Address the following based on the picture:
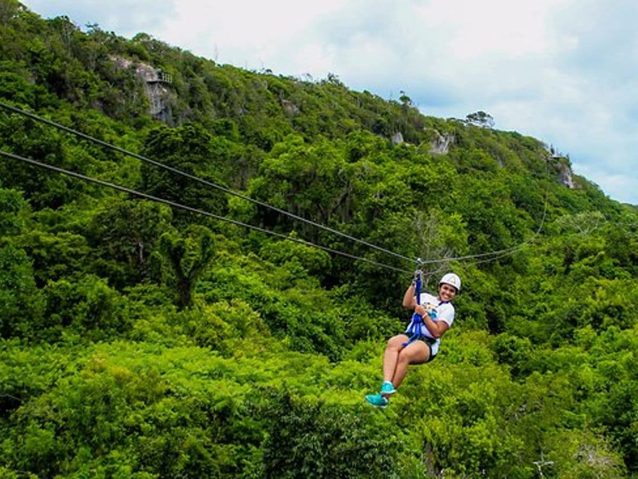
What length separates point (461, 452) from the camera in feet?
40.9

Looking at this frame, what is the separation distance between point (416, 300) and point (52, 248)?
14.9 meters

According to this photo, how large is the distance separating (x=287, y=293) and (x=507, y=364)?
8028 millimetres

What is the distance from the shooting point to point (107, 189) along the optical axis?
25882mm

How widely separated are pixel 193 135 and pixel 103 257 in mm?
7581

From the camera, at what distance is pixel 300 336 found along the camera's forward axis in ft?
63.1

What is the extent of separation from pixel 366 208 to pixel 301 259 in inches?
145

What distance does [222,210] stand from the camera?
85.5ft

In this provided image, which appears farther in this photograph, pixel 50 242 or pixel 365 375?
pixel 50 242

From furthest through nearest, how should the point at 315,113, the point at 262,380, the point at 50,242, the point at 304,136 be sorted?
the point at 315,113, the point at 304,136, the point at 50,242, the point at 262,380

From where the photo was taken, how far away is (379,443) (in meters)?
9.86

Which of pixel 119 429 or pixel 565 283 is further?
pixel 565 283

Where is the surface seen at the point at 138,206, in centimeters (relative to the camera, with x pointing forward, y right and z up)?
(1872, -562, 103)

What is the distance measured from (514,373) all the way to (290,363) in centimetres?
1022

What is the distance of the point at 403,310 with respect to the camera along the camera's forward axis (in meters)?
23.1

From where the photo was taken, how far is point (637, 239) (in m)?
31.9

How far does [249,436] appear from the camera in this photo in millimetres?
11745

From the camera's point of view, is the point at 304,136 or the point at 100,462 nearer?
the point at 100,462

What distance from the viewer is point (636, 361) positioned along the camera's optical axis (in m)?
18.4

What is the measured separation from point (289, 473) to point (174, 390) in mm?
3444

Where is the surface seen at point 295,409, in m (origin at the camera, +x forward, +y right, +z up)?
(10.18, -0.40, -2.89)

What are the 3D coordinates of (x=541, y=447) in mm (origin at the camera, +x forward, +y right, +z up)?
(13654, 5144, -4802)

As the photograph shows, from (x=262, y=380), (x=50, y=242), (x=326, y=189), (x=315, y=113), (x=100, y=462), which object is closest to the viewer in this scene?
(x=100, y=462)
